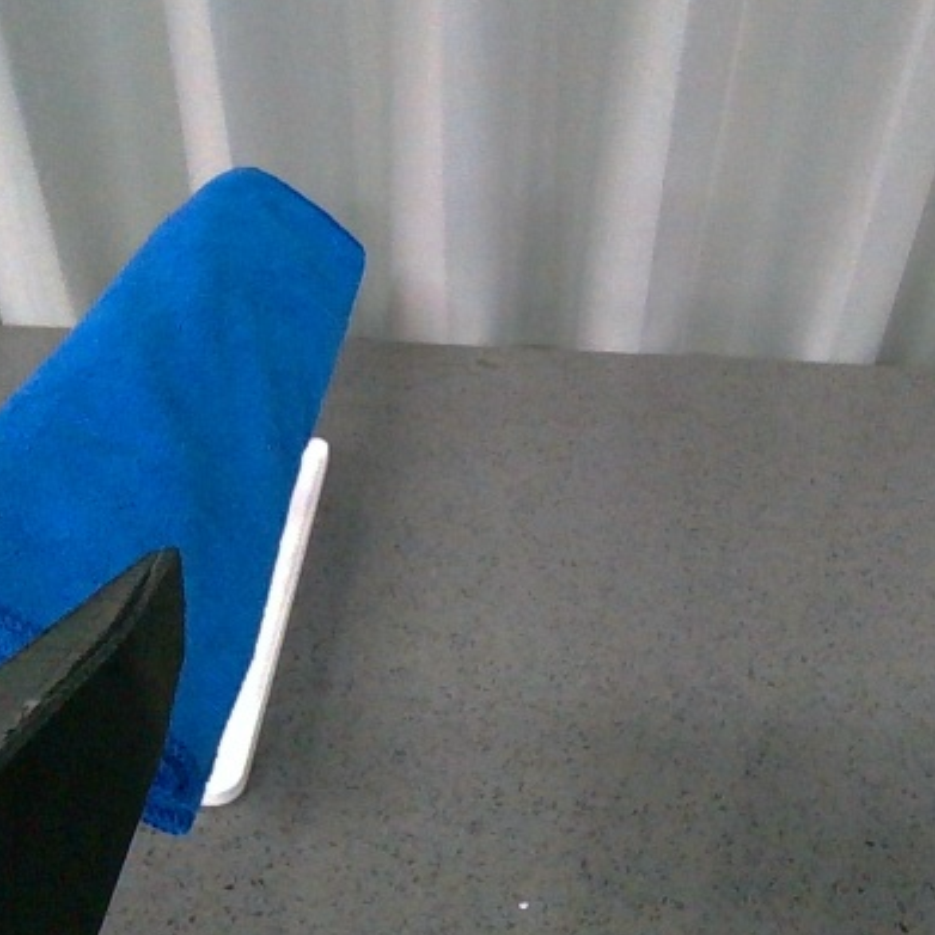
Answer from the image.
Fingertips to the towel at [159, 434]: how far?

Roughly 27.1 centimetres.

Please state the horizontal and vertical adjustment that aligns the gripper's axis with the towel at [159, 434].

Left: 12.4 centimetres, down: 11.6 centimetres.

